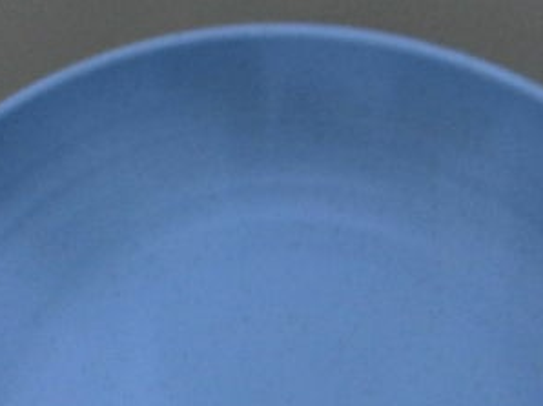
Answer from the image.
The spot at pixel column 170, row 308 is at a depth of 0.195 metres.
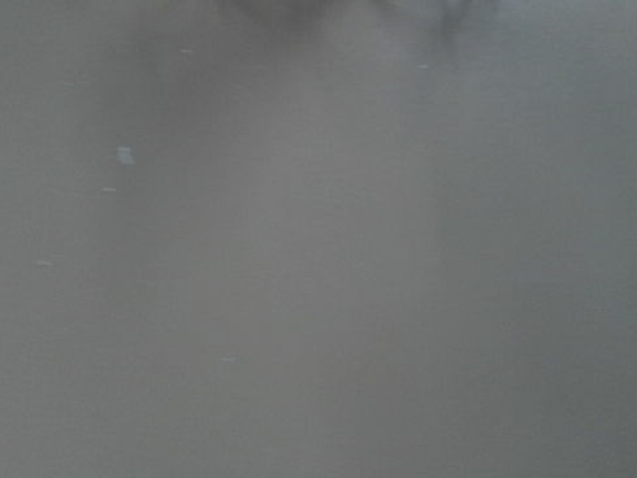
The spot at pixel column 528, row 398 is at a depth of 0.350 metres.
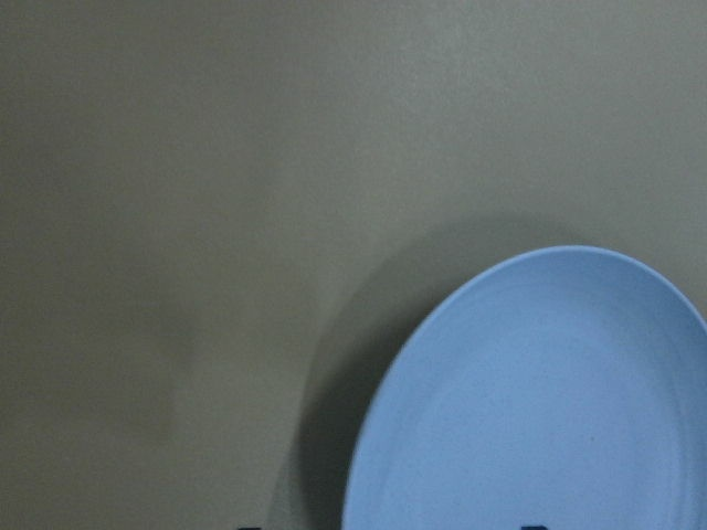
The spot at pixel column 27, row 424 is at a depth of 0.171 metres.
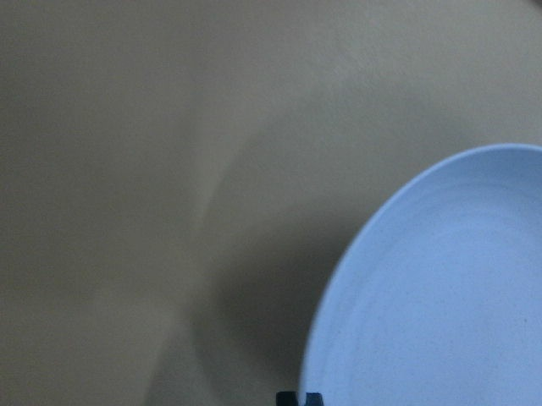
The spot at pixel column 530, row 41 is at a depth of 0.286 metres.
